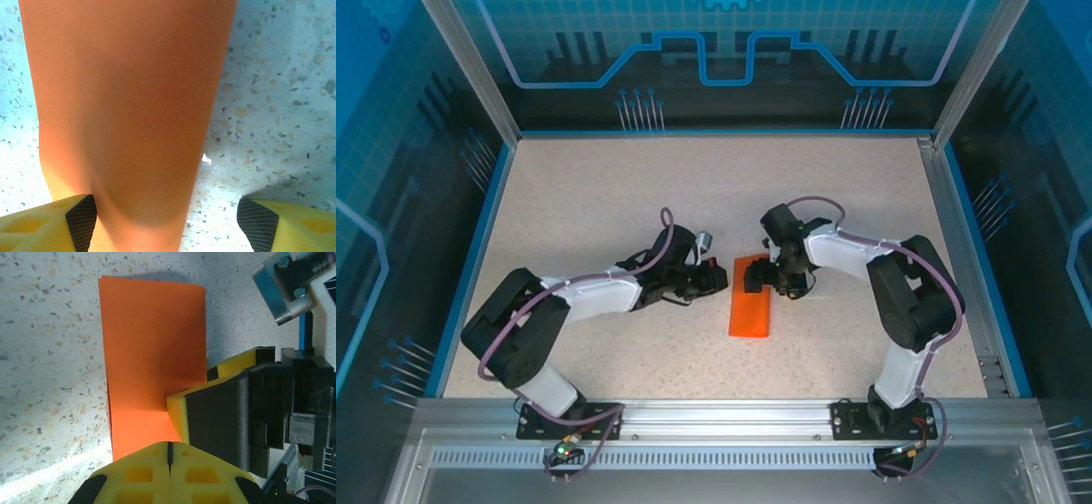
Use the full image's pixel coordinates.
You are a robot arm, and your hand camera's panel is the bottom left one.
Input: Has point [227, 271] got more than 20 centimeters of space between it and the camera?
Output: Yes.
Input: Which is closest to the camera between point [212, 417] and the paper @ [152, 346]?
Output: Point [212, 417].
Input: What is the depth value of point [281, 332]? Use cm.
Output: Around 39.4 centimeters.
